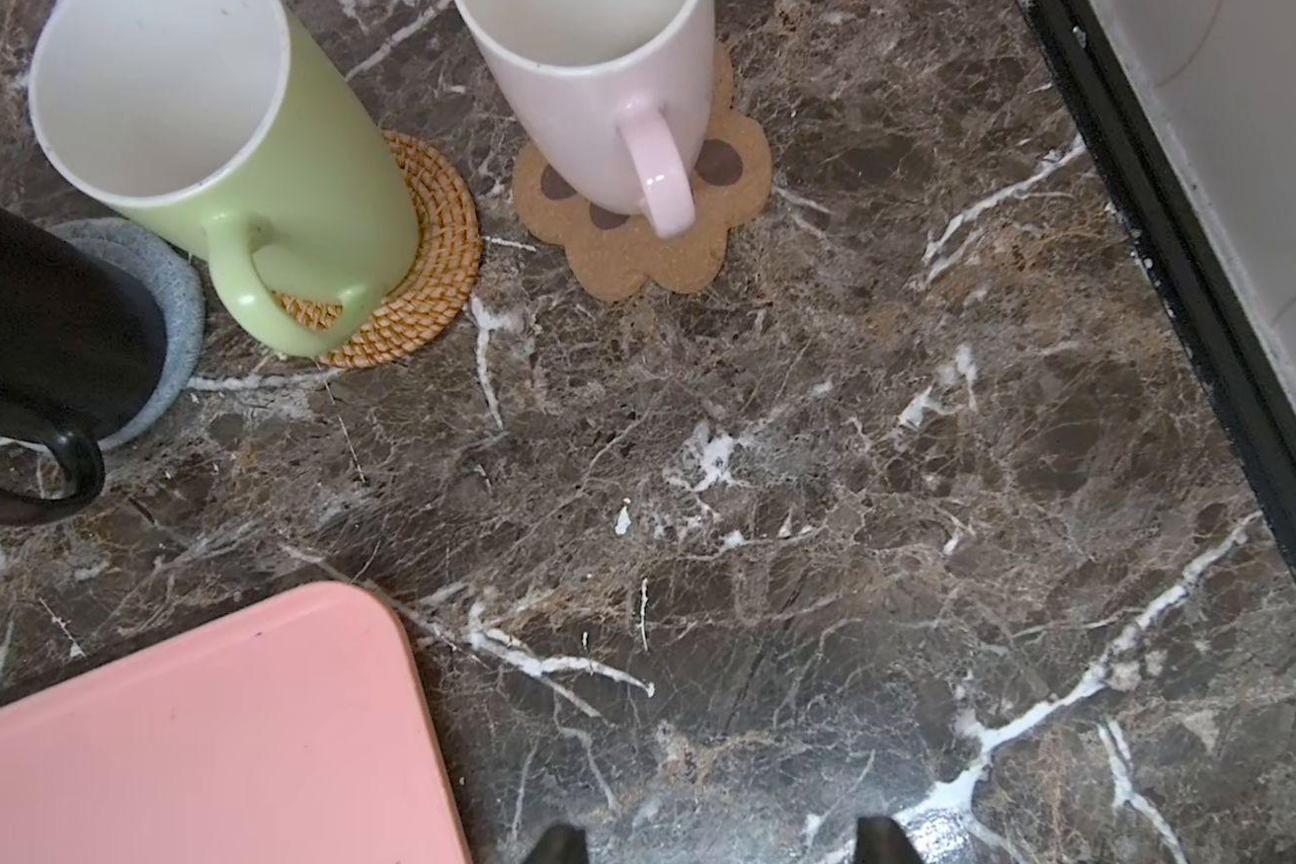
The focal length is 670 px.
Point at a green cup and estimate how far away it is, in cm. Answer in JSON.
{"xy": [200, 119], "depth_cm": 24.6}
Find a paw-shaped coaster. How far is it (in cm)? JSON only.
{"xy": [620, 255], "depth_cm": 29.7}
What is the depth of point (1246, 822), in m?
0.26
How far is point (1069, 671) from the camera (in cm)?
27.4
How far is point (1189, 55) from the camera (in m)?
0.33
